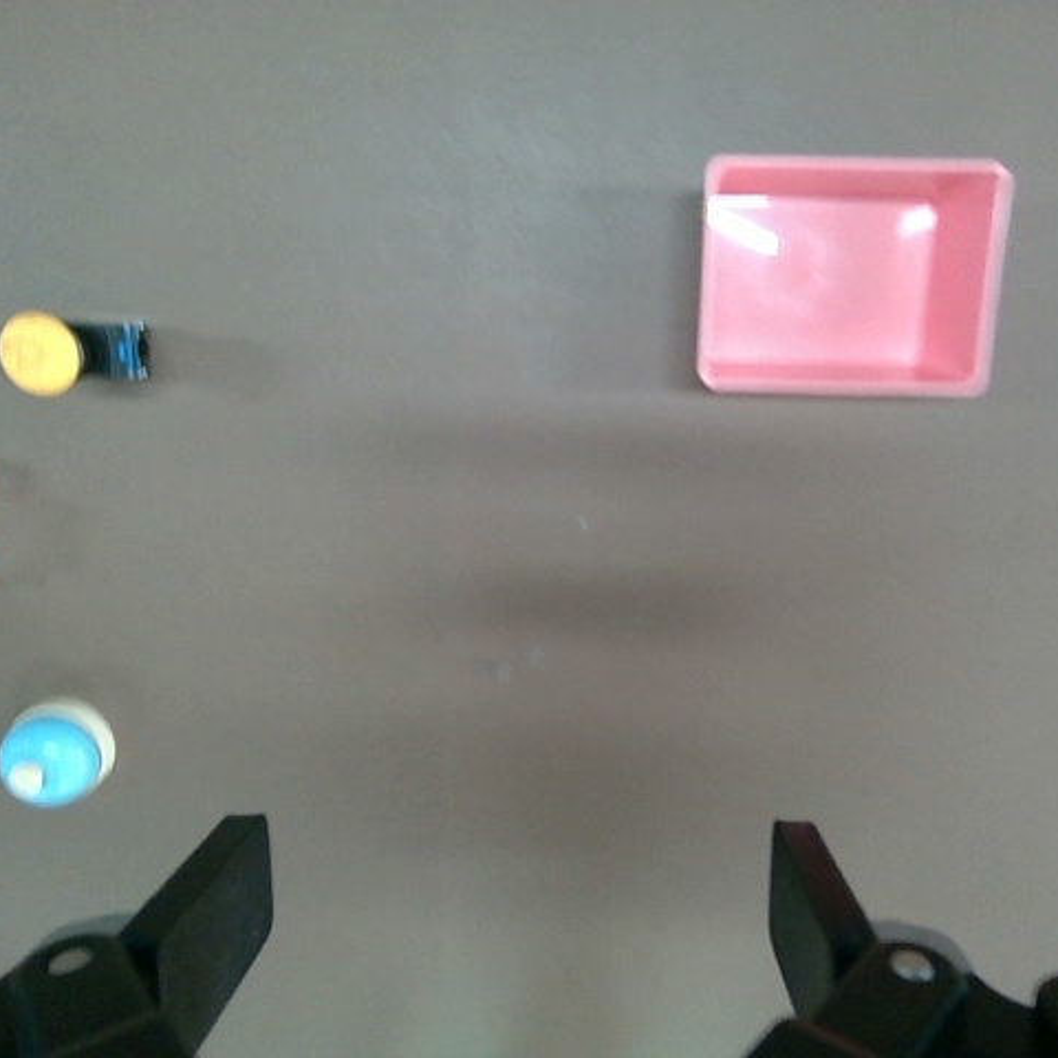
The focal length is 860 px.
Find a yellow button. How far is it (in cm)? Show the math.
Position in the image: (38, 351)
Edges: (8, 322), (70, 384)
Span in the image = √((70 − 8)² + (384 − 322)²) = 88 px
Real span ≈ 4.0 cm
Depth = focal length × real span / span in the image = 860 × 4.0 / 88 = 39.1 cm
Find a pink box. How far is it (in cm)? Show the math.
Position in the image: (851, 270)
Edges: (704, 270), (1000, 280)
Span in the image = √((1000 − 704)² + (280 − 270)²) = 296 px
Real span ≈ 15.3 cm
Depth = focal length × real span / span in the image = 860 × 15.3 / 296 = 44.5 cm
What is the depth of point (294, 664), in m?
0.542
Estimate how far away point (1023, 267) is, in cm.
48.2
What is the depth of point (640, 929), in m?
0.592
